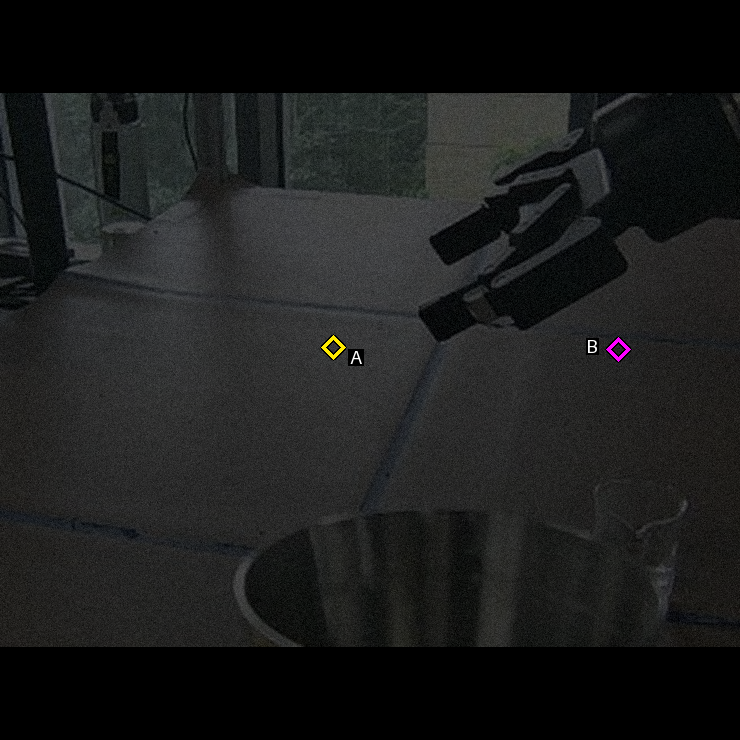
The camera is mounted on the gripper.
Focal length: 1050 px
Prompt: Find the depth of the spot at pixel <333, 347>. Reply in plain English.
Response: About 91.3 centimetres.

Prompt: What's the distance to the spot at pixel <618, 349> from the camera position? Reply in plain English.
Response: Looks like 91.4 centimetres.

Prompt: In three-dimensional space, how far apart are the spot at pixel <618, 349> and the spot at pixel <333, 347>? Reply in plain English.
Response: approx 24.6 centimetres

